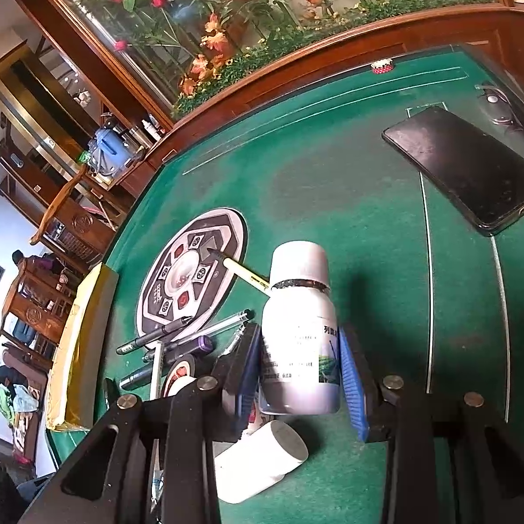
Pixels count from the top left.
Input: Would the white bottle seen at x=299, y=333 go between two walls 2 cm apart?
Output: No
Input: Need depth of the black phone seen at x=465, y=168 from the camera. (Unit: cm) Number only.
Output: 16.4
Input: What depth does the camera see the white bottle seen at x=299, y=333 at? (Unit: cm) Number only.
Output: 9.4
